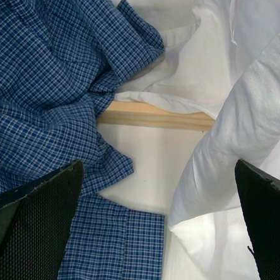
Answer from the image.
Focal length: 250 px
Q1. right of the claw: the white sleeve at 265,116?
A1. Yes.

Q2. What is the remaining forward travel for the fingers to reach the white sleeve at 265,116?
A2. 8 mm.

